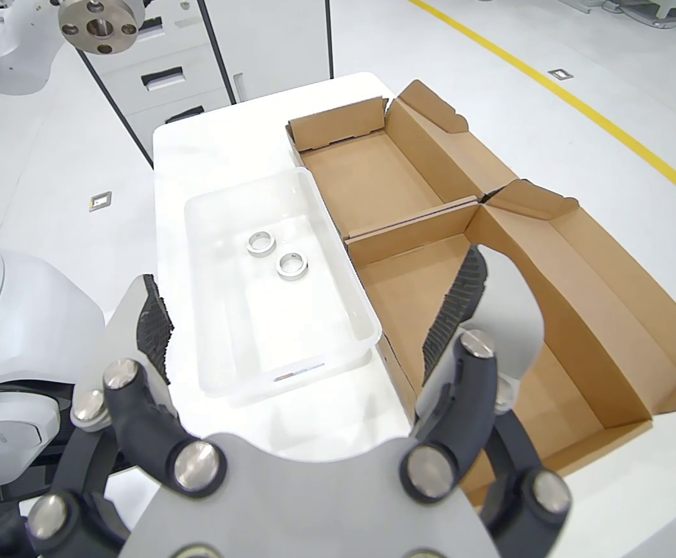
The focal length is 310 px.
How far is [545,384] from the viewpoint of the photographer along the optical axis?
0.391 meters

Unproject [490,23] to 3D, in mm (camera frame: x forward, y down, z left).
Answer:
(2388, -2111, -1268)

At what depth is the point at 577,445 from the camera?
34.9cm

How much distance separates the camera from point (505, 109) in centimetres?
178.0

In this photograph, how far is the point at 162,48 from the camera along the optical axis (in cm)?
81.8

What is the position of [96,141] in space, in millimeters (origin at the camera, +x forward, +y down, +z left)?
(1742, -847, 1497)

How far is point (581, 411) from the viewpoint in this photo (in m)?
0.374

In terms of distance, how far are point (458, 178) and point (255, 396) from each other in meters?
0.450

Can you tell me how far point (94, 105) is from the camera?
196.9cm

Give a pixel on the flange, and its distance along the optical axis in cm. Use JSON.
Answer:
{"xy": [96, 25], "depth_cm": 20.2}

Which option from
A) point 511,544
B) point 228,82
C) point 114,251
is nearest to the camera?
point 511,544

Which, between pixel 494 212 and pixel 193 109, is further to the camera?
pixel 193 109

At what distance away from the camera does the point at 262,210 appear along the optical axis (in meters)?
0.515

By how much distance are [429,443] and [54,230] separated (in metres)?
1.957

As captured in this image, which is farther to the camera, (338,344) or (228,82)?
(228,82)

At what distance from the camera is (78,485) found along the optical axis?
0.215 ft

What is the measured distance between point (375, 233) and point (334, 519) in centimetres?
40.0

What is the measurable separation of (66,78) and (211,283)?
10.632ft
